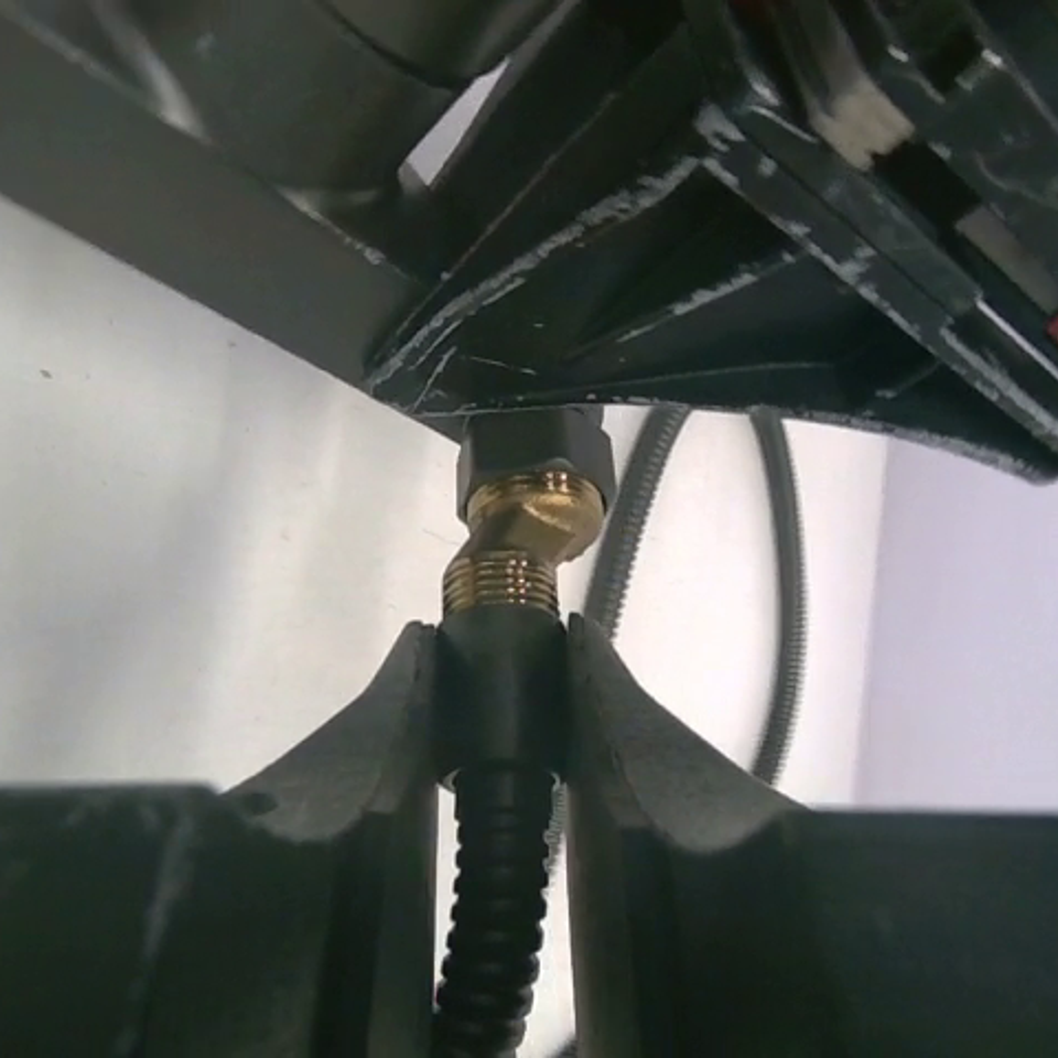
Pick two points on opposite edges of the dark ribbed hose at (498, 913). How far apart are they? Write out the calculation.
Physical size ~ 1.2 cm
Edges: (454, 910), (542, 917)
Size in pixels = sqrt((542 - 454)**2 + (917 - 910)**2) = 88 px
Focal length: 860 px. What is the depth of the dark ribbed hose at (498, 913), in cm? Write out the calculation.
Distance from the camera = focal length * physical size / size in pixels = 860 * 1.2 / 88 = 11.7 cm
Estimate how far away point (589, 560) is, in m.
0.344
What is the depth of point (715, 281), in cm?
12.0
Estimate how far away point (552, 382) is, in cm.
14.7
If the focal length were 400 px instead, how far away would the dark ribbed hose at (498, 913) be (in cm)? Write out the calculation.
Distance from the camera = focal length * physical size / size in pixels = 400 * 1.2 / 88 = 5.5 cm
